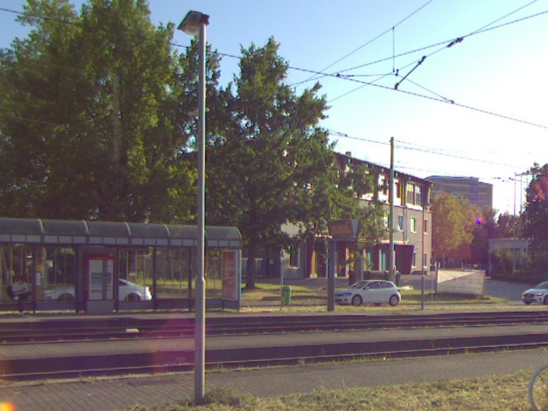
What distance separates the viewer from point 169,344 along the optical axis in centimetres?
1306

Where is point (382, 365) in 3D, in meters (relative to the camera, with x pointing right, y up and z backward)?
(1.78, -2.51, -10.66)

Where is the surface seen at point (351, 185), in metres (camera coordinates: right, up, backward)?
(5.72, 1.39, -48.47)

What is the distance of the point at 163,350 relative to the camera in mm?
12938

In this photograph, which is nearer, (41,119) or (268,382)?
(268,382)

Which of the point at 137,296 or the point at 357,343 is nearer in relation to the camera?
the point at 357,343

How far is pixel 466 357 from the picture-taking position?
1158cm

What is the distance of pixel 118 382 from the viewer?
352 inches

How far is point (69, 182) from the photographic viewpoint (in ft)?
118

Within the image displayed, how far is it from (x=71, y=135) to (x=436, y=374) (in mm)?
32529

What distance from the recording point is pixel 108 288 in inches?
950

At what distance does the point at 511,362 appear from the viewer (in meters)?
11.1

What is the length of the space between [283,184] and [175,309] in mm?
20562

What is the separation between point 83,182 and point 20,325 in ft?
59.8

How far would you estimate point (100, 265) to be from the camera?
24.0 metres

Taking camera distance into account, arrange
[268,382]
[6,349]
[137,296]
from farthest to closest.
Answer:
[137,296] → [6,349] → [268,382]

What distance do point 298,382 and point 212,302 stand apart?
58.4 feet

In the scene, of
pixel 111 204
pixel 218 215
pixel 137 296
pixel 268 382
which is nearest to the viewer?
pixel 268 382

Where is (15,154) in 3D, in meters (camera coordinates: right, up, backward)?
(-13.13, 2.43, -36.41)

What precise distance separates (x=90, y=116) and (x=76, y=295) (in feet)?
56.2

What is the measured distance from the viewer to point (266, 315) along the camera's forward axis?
22.2 metres

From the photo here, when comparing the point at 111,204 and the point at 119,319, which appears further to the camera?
the point at 111,204

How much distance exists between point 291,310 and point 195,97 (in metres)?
15.9
